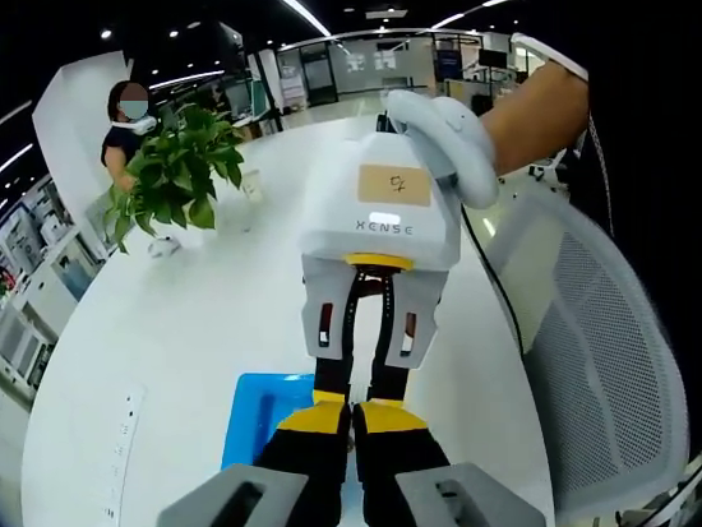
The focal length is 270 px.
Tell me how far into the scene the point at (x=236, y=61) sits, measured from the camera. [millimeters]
about 1331 mm
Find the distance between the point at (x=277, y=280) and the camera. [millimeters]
about 468 mm
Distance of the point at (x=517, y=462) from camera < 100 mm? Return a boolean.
false
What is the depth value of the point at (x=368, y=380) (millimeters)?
about 302 mm
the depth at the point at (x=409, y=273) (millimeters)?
about 151 mm
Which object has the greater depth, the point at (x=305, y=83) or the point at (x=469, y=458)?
the point at (x=305, y=83)
